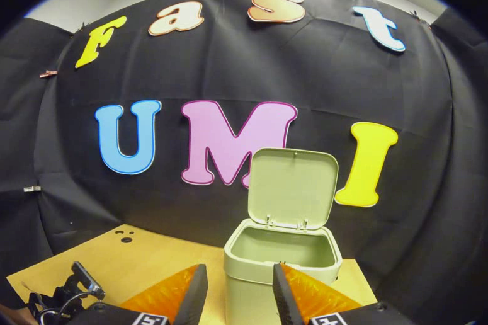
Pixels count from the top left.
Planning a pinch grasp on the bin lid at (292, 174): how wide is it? roughly 19.6 cm
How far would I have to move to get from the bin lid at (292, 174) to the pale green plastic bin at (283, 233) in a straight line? roughly 16.6 cm
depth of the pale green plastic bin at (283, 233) roughly 46.6 cm
